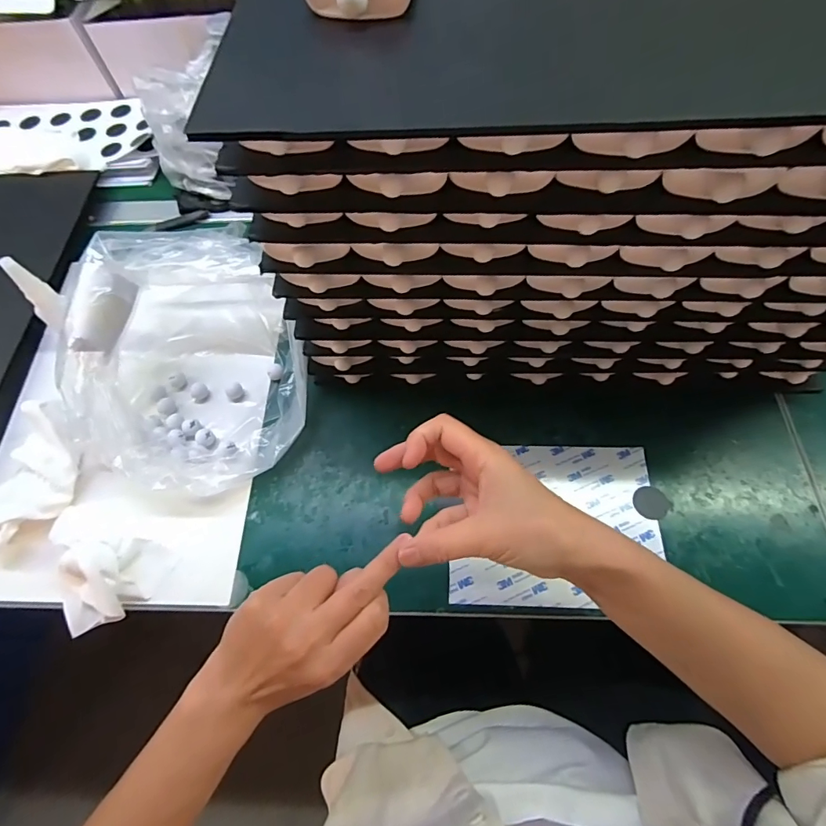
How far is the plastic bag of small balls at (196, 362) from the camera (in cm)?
40.9
